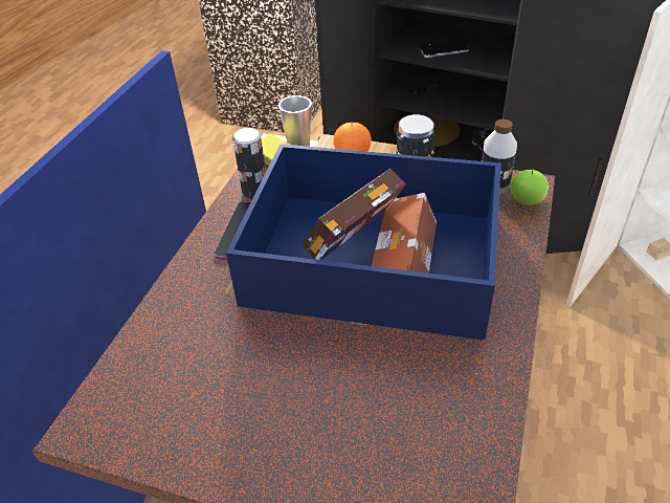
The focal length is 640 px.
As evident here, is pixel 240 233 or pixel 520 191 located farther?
pixel 520 191

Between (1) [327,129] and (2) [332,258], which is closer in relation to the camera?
(2) [332,258]

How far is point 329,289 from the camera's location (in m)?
0.978

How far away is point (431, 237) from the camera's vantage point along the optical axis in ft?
3.611

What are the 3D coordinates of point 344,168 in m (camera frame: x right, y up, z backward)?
(0.018, 0.153, -1.179)

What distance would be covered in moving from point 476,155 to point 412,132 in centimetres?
121.7

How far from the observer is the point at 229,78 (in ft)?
9.140

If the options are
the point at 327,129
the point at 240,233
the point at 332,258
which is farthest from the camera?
the point at 327,129

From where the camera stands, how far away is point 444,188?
3.811 feet

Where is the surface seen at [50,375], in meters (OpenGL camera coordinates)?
(-0.532, -0.232, -1.197)

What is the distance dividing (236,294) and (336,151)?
324 mm

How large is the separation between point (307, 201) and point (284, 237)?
0.109 m

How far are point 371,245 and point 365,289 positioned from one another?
196 mm

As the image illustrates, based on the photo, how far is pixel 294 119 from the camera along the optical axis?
131.4 cm

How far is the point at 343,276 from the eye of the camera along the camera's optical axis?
95.1cm

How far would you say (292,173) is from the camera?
1.214 meters

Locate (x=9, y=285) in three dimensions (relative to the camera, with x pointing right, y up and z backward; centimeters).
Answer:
(-53.6, -5.6, -105.5)

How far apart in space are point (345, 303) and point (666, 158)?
1.507m

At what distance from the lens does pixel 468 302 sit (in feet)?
3.057

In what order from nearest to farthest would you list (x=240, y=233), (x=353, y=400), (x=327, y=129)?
(x=353, y=400) < (x=240, y=233) < (x=327, y=129)

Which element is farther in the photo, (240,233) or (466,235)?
(466,235)

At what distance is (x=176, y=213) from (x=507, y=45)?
1.331m

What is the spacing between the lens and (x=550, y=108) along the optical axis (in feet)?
6.044
